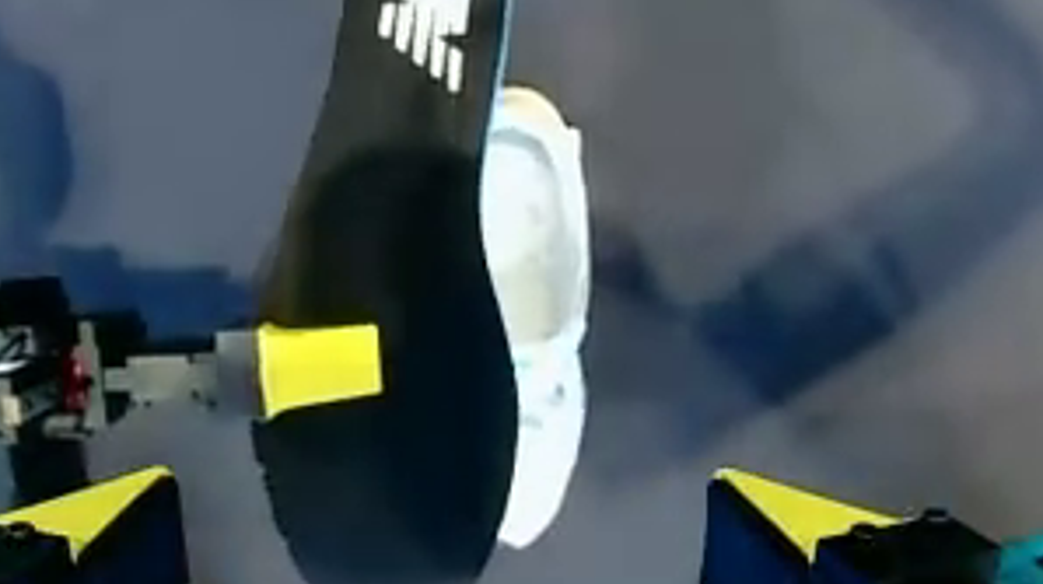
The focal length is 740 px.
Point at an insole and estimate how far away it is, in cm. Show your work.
Location: (404, 292)
Edge pixels: (271, 264), (488, 264)
Size in pixels = 488 - 271 = 217 px
Physical size ~ 6.9 cm
Distance from the camera = focal length * physical size / size in pixels = 740 * 6.9 / 217 = 23.5 cm
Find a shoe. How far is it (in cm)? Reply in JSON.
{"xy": [554, 264], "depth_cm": 41.4}
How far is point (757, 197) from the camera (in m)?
0.491
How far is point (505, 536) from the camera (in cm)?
42.6
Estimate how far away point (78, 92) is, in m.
0.530
